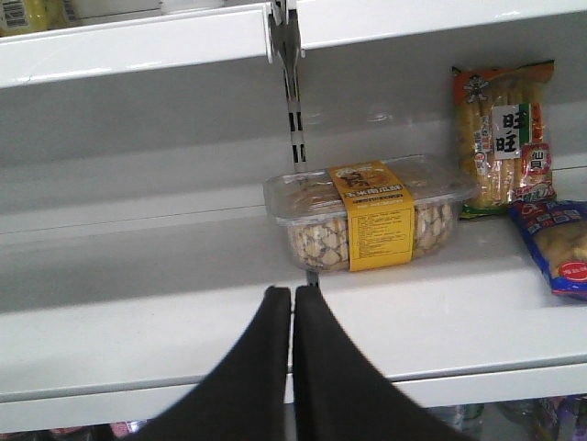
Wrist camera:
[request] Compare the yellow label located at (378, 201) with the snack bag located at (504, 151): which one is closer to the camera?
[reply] yellow label
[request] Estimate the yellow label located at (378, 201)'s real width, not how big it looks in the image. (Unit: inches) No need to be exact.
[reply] 3
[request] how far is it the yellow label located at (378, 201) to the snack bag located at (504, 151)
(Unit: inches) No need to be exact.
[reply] 9
